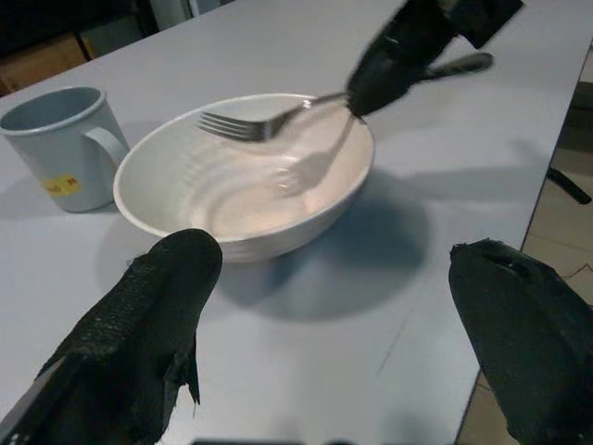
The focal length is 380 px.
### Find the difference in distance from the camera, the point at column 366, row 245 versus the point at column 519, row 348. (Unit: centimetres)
Roughly 16.7 cm.

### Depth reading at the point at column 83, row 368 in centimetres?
Roughly 5.3 cm.

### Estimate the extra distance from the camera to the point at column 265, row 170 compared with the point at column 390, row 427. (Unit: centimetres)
Roughly 11.6 cm.

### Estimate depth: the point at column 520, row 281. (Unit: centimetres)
Roughly 7.2 cm.

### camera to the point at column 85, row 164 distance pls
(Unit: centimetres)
Roughly 27.1 cm.

